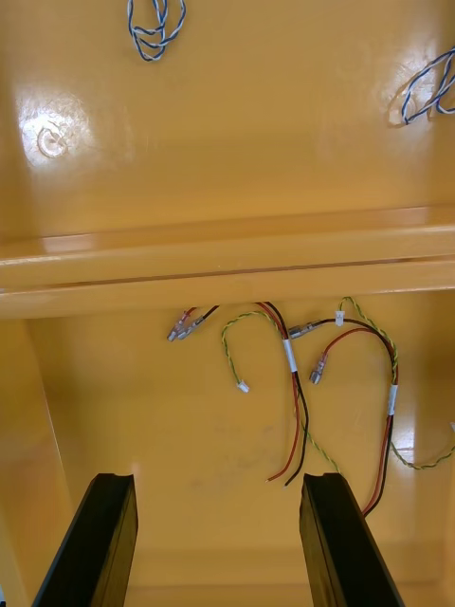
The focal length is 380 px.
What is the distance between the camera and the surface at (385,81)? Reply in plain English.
The distance between the lens and the surface at (385,81) is 20.8 cm.

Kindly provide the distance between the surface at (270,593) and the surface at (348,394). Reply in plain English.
In the real scene, the surface at (270,593) and the surface at (348,394) are separated by 19.6 cm, point to point.

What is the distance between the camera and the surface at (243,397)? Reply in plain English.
The surface at (243,397) is at a depth of 26.7 cm.

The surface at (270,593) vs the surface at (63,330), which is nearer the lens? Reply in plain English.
Out of the surface at (270,593) and the surface at (63,330), closest to the camera is the surface at (63,330).

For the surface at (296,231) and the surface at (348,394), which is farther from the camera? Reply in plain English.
Between the surface at (296,231) and the surface at (348,394), the greater distance from the camera belongs to the surface at (348,394).

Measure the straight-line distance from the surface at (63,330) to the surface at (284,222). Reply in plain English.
As the crow flies, the surface at (63,330) to the surface at (284,222) is 16.6 cm.

